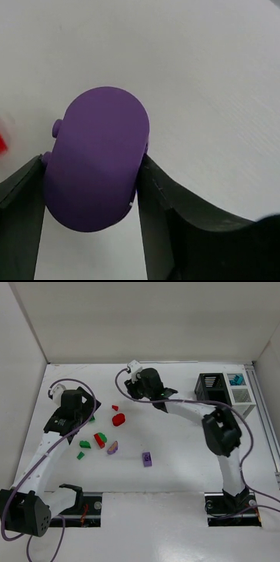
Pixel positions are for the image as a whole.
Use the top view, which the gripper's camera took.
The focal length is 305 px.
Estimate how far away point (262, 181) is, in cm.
26.4
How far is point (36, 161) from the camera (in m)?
0.132
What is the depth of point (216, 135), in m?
0.271
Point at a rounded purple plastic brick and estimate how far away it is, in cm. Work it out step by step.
Location: (97, 154)
Endpoints: (73, 230), (112, 86)
Size in the image = sqrt((112 - 73)**2 + (230 - 86)**2) = 149 px
Physical size ~ 6.4 cm
Depth = focal length * physical size / size in the image = 305 * 6.4 / 149 = 13.1 cm
